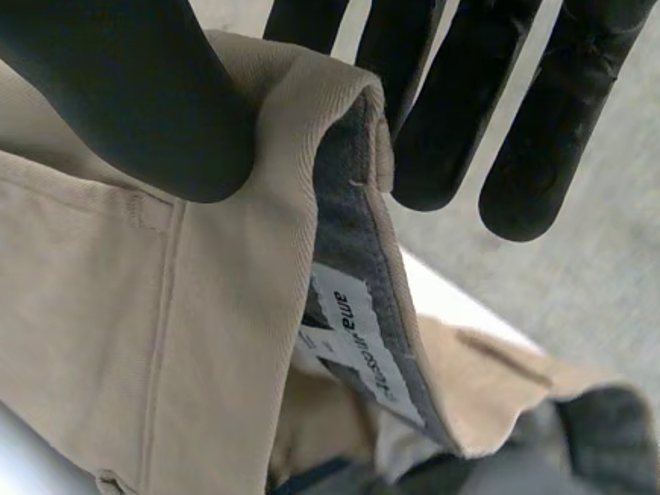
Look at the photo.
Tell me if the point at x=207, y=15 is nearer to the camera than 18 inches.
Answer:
No.
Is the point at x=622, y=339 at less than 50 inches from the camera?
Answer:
Yes.
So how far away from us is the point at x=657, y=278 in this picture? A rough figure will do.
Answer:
~23 inches.
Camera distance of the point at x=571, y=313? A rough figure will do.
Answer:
~25 inches.
